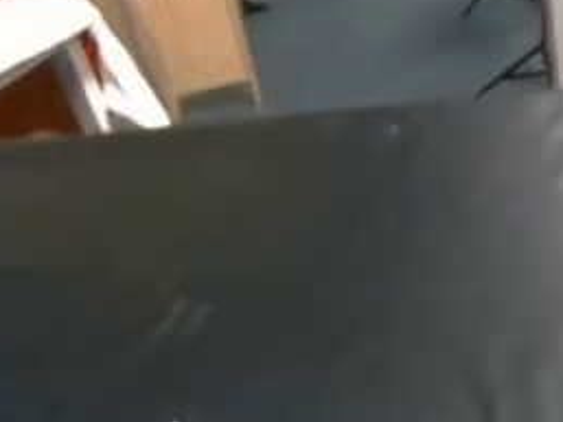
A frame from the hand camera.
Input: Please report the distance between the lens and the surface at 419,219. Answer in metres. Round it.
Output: 0.43 metres
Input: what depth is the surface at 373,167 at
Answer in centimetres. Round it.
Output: 51 centimetres
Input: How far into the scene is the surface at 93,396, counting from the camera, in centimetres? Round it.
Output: 38 centimetres
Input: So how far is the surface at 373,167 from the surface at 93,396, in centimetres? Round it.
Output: 24 centimetres
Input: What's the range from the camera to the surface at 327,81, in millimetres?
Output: 2988 millimetres
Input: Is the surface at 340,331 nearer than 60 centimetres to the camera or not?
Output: Yes
